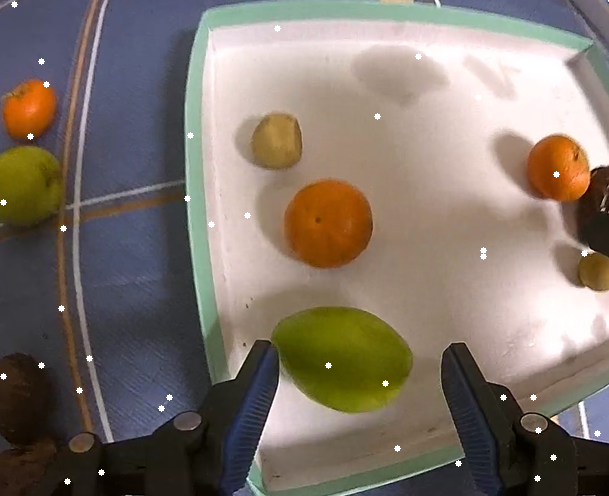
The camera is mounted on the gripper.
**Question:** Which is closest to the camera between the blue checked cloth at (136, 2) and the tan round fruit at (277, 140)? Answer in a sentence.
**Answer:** Between the blue checked cloth at (136, 2) and the tan round fruit at (277, 140), the lens is nearest to the tan round fruit.

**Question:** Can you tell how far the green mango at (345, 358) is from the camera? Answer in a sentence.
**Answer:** The green mango at (345, 358) has a depth from the camera of 12.5 centimeters.

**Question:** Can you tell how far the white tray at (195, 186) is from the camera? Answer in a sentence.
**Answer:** The estimated depth of the white tray at (195, 186) from the camera is 14.6 centimeters.

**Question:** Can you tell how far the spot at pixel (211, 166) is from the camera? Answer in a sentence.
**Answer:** The spot at pixel (211, 166) lies at roughly 17.1 centimeters from the camera.

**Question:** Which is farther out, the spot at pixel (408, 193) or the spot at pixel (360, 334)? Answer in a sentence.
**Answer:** In terms of distance to the camera, between the spot at pixel (408, 193) and the spot at pixel (360, 334) the larger belongs to the spot at pixel (408, 193).

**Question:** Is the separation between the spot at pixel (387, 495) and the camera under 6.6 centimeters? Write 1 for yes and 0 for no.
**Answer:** 0

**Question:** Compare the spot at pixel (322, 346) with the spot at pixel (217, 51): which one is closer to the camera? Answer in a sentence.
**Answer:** Of the two, the spot at pixel (322, 346) and the spot at pixel (217, 51), the one nearest the camera is the spot at pixel (322, 346).

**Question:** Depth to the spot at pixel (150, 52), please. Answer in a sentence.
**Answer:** The camera sees the spot at pixel (150, 52) at a depth of 19.4 centimeters.

